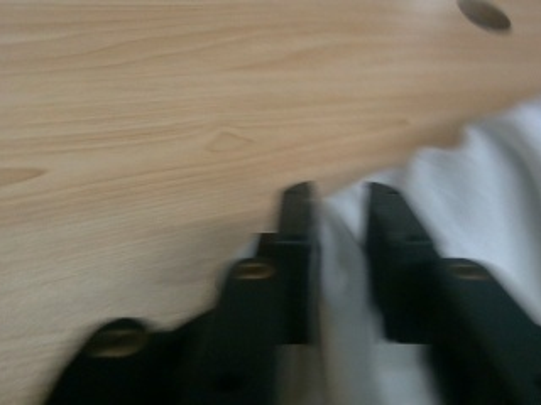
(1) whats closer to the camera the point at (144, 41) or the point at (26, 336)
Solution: point at (26, 336)
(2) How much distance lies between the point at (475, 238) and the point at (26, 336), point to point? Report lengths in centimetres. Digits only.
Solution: 17.1
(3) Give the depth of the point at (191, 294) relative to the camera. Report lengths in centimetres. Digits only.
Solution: 13.4
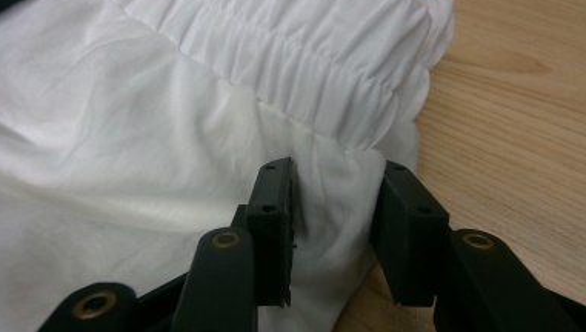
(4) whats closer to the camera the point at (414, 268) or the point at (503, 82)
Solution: point at (414, 268)
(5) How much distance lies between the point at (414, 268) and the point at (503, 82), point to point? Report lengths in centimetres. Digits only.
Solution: 9.9
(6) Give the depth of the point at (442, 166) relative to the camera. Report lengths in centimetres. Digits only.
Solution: 11.8
